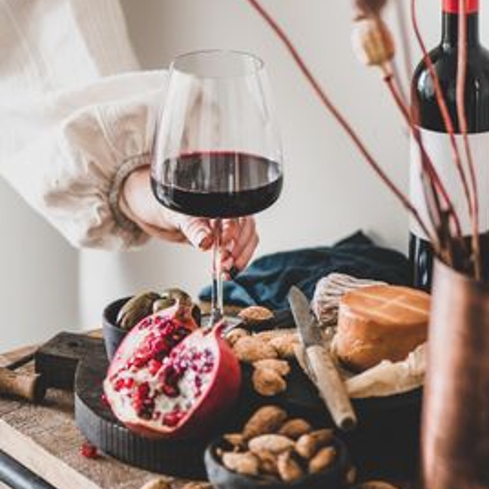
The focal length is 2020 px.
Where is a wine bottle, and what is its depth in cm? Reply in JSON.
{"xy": [475, 112], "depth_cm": 159.9}
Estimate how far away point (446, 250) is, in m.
1.322
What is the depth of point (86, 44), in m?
2.043
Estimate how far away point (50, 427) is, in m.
1.532
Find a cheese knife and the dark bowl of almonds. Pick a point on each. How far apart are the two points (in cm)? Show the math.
Cheese knife: at (322, 364), depth: about 145.4 cm
Dark bowl of almonds: at (278, 468), depth: about 135.8 cm
Offset in the image plane: about 7.0 cm
Depth offset = 145.4 - 135.8 = 9.6 cm
Total distance = sqrt(offset in the image plane^2 + depth offset^2) = sqrt(7.0^2 + 9.6^2) = 11.9 cm
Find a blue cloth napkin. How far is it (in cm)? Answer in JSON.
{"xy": [311, 270], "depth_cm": 182.2}
